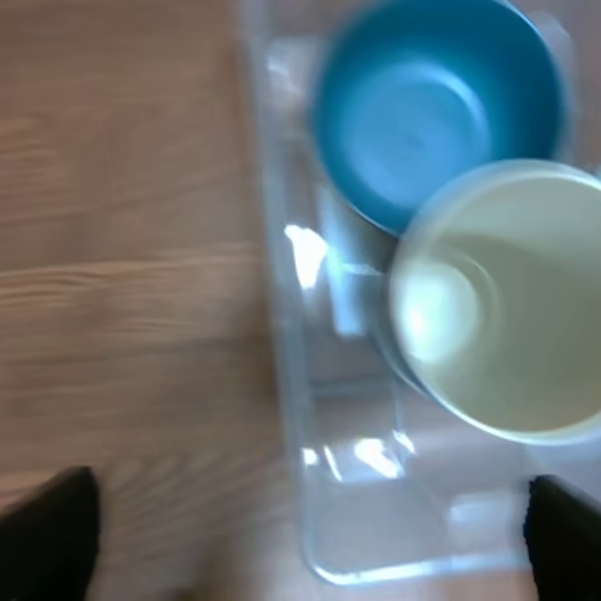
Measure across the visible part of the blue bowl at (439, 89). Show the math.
True size ≈ 16.2 cm
Edges: (318, 154), (543, 42)
Size in pixels = √((543 - 318)² + (154 - 42)²) = 251 px
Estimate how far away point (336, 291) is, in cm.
43.7
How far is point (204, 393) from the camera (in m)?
0.437
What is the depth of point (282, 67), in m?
0.436
